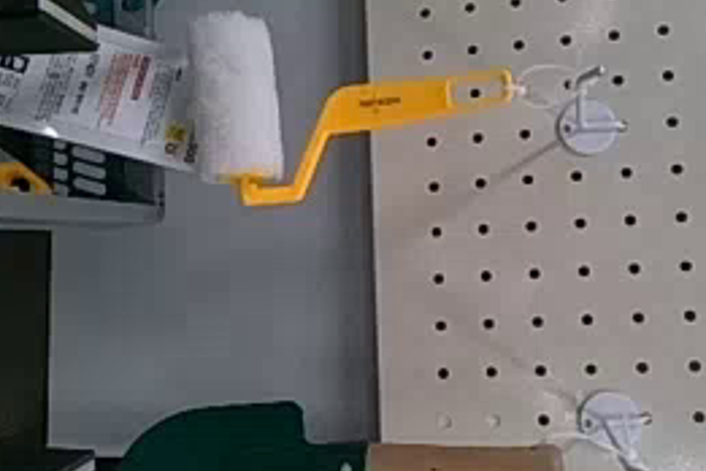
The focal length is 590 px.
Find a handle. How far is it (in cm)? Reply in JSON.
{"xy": [401, 464], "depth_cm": 27.1}
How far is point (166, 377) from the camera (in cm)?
41.9
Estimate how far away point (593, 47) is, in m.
0.360
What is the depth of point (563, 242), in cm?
35.2
